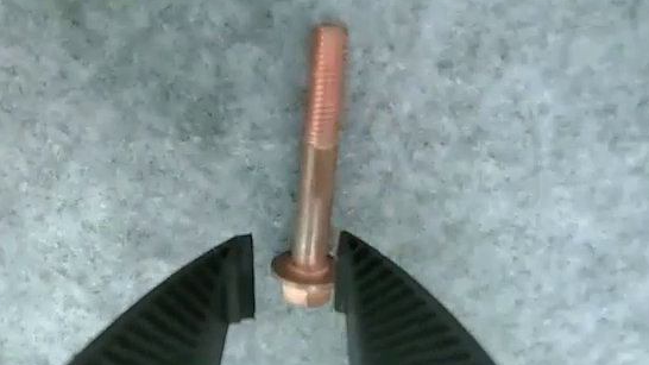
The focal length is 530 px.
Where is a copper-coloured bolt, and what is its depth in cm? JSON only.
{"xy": [313, 148], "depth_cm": 14.1}
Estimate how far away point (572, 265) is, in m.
0.162
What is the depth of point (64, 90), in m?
0.143
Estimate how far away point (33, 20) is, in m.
0.137
